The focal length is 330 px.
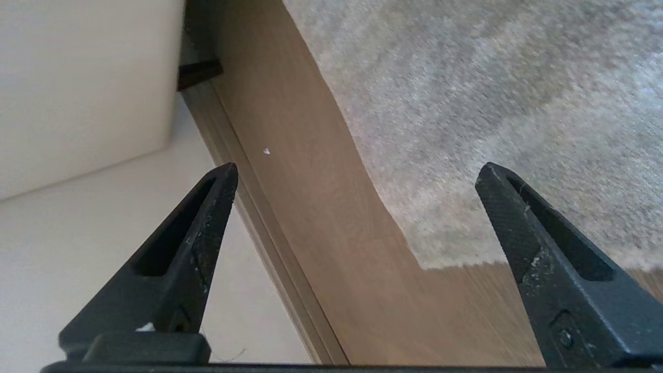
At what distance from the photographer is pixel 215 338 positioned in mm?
676

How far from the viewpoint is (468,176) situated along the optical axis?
1.001 ft

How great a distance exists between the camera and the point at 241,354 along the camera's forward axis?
69.0 centimetres

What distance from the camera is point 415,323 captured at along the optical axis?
1.466 feet

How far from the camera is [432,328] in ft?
1.38

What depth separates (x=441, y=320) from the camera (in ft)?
1.31

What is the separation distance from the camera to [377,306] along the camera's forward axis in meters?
0.52

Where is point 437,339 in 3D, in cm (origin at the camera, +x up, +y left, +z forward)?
(-19.0, -13.1, 41.6)

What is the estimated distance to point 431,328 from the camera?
422 mm

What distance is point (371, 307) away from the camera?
21.07 inches
